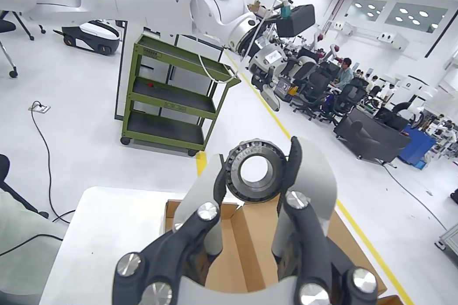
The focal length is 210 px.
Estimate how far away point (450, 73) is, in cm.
401.2
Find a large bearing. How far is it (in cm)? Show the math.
Location: (264, 190)
Endpoints: (248, 201), (260, 139)
Size in the image = sqrt((260 - 248)^2 + (201 - 139)^2) = 63 px
Actual size ≈ 3.9 cm
Distance = focal length * actual size / size in the image = 210 * 3.9 / 63 = 13.0 cm
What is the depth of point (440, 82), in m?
4.143
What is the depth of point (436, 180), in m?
3.569
